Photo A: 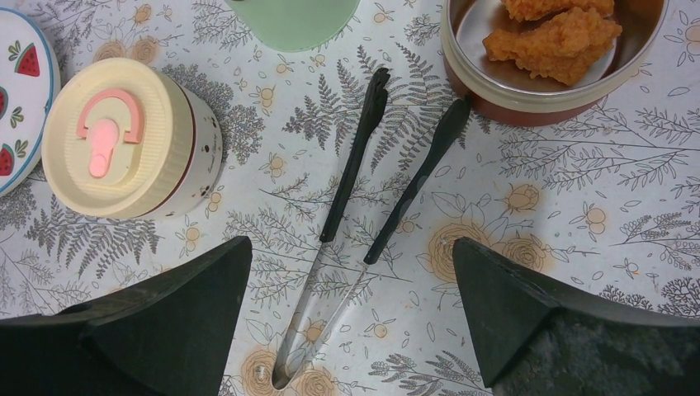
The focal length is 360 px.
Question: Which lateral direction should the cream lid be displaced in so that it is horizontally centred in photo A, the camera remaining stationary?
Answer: right

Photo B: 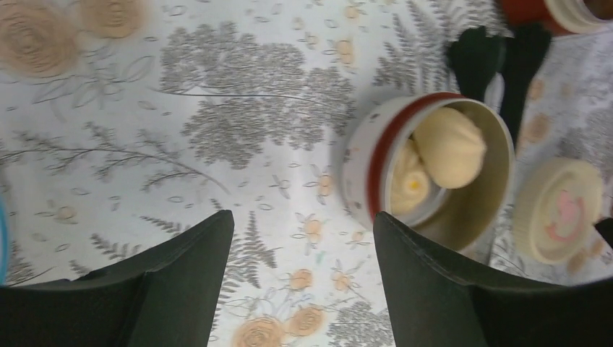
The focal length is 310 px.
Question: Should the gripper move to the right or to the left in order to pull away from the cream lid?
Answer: left

